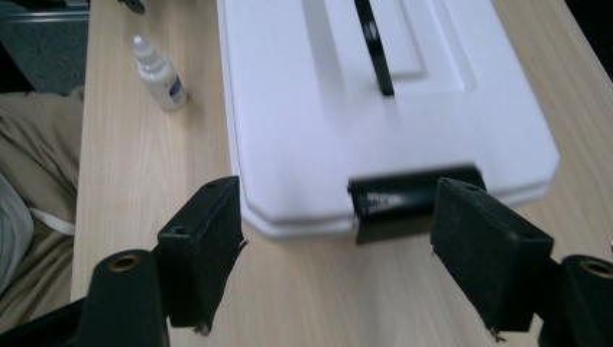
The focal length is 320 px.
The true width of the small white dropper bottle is 2.6 cm.
